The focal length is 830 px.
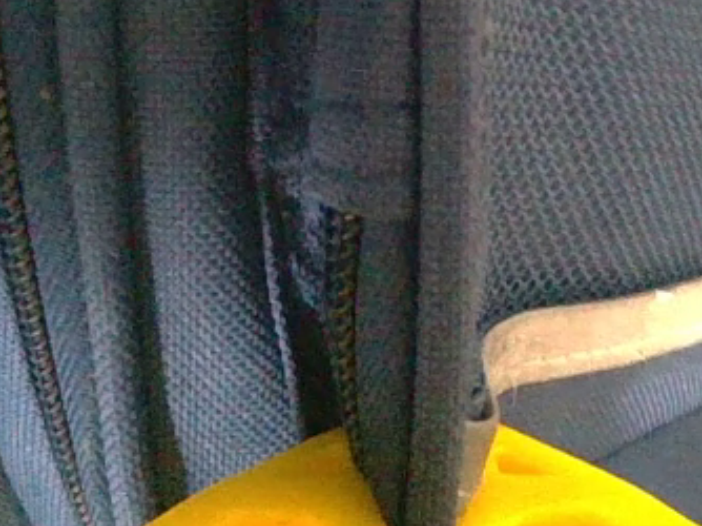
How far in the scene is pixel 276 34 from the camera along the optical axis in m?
0.079

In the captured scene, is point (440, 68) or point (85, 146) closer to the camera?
point (440, 68)

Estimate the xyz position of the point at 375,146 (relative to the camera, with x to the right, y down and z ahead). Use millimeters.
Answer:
(2, -10, 68)

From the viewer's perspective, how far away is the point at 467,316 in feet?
0.232

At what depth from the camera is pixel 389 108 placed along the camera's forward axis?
0.219 ft

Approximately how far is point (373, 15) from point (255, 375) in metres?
0.047

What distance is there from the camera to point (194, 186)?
8.8cm

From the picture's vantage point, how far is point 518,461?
0.081 meters

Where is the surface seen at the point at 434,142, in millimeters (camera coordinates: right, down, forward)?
(7, -10, 65)

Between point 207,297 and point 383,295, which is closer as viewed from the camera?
point 383,295

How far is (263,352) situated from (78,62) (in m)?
0.037

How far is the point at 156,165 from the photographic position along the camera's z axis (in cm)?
8.7

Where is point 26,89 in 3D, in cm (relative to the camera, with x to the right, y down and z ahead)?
(-3.4, -1.8, 8.7)

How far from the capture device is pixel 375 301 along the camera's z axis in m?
0.073

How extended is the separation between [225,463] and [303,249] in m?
0.033

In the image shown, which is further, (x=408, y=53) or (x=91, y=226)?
(x=91, y=226)

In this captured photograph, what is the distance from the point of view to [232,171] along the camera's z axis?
0.088 m

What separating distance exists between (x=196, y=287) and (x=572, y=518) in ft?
0.149

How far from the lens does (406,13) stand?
0.064 metres

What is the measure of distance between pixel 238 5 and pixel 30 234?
37 millimetres
